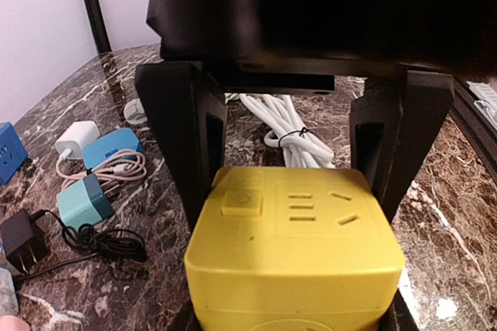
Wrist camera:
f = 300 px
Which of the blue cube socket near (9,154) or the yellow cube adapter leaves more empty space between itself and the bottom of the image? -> The blue cube socket.
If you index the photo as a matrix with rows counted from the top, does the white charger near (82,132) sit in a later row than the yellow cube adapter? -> No.
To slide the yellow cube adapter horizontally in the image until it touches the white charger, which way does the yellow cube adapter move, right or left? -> Left.
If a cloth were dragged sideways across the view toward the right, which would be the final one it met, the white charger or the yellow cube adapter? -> The yellow cube adapter.
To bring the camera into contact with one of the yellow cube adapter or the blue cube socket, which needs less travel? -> The yellow cube adapter.
